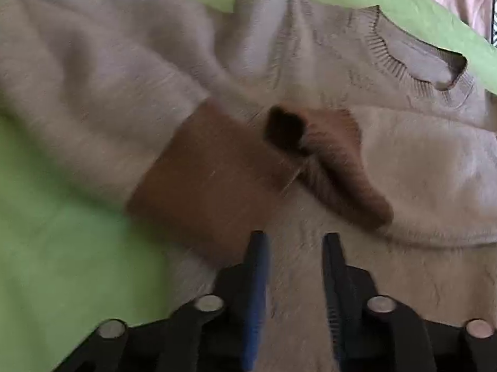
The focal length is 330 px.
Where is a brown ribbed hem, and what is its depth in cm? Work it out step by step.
Location: (216, 185)
Edge pixels: (163, 152), (267, 221)
Size in pixels = √((267 - 163)² + (221 - 152)²) = 125 px
Real size ≈ 6.0 cm
Depth = focal length × real size / size in pixels = 330 × 6.0 / 125 = 15.8 cm
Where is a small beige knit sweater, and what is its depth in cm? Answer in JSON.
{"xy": [190, 113], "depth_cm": 16.0}
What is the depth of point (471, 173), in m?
0.28
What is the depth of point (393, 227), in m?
0.20
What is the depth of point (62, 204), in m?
0.12
